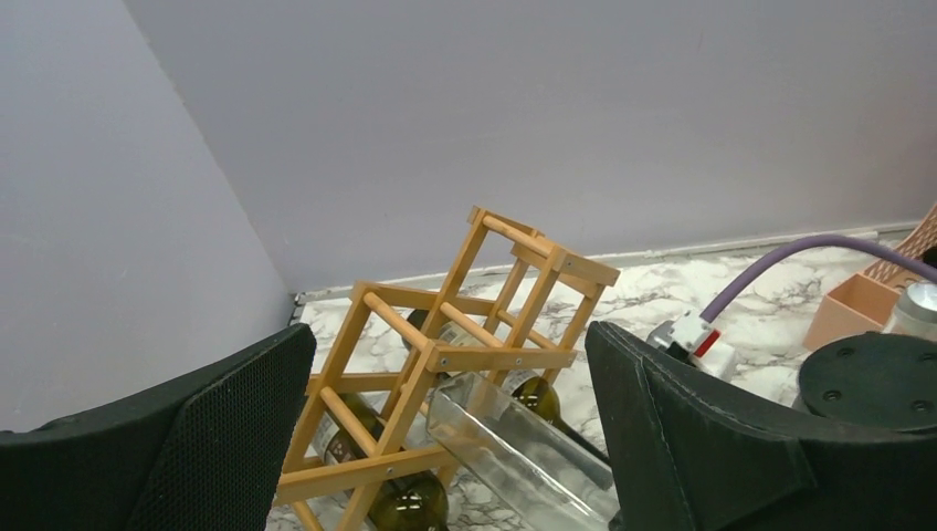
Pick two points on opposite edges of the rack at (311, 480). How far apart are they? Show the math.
Actual size ≈ 31.0 cm
Edge pixels: (279, 505), (548, 240)
Size in pixels = sqrt((548 - 279)^2 + (505 - 240)^2) = 378 px
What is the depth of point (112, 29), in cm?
51.6
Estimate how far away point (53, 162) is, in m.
0.426
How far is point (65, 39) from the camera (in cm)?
45.7
